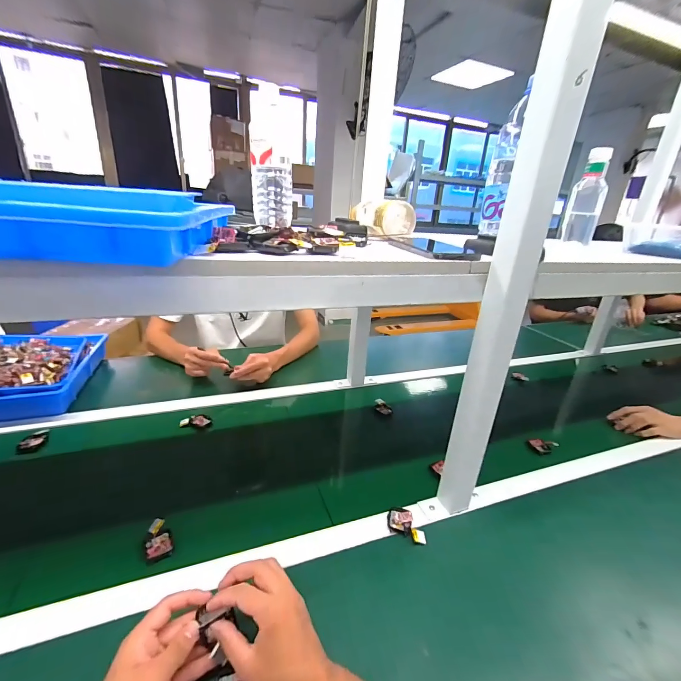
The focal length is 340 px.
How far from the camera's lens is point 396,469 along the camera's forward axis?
0.734m

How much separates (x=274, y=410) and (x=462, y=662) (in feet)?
1.824

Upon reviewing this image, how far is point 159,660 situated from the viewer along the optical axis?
319 mm

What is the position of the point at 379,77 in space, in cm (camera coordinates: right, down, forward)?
(7.8, -53.0, 68.6)

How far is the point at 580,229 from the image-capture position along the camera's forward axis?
72.9 centimetres

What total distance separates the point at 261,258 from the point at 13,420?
713 mm

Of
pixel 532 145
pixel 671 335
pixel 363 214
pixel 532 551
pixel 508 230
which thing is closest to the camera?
pixel 532 145

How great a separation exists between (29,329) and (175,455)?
1.939 metres

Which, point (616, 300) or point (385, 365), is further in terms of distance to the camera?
point (385, 365)

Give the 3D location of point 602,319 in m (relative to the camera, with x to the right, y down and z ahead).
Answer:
(0.875, -0.069, 1.134)

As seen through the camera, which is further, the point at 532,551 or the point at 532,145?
the point at 532,551

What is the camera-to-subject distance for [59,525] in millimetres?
592

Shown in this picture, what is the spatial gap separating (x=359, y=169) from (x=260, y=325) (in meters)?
0.587

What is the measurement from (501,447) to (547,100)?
1.130m

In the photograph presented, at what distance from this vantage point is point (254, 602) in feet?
1.113

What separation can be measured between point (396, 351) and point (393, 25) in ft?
3.459

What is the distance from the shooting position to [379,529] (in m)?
0.533

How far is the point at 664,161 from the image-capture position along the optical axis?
988 mm

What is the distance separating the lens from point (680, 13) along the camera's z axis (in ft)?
3.015

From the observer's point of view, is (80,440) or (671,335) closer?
(80,440)

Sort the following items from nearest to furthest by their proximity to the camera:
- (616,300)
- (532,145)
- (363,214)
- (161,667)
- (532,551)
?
(161,667) < (532,145) < (532,551) < (363,214) < (616,300)

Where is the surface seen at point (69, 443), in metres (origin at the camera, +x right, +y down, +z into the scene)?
(-0.518, 0.197, 0.652)

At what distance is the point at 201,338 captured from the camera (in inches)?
43.36
